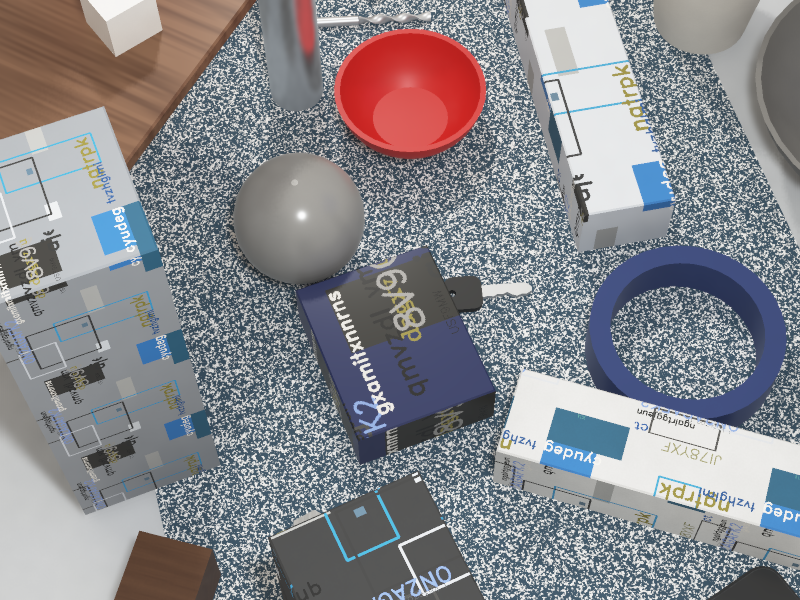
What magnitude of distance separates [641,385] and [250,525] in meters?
0.200

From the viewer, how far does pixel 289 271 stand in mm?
768

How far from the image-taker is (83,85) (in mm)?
687

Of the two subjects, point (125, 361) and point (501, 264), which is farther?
point (501, 264)

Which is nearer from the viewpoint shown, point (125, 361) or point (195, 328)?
point (125, 361)

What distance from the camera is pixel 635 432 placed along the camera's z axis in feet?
2.369

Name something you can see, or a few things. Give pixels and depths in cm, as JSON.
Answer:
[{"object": "box", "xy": [395, 354], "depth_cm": 75.3}]

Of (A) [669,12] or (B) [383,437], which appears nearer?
(B) [383,437]

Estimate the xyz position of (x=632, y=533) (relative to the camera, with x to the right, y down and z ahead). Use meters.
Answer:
(0.111, 0.111, 0.739)

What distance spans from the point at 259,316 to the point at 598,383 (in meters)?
0.176

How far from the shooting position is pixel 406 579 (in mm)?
607

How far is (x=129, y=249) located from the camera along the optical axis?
22.68 inches

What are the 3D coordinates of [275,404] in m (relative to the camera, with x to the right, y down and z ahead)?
(-0.062, 0.052, 0.774)

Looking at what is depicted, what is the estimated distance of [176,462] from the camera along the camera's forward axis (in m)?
0.736

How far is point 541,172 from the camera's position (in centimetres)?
83.9

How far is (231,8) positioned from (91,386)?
0.615ft

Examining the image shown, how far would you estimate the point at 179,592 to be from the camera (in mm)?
691

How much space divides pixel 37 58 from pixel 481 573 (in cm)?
31.3
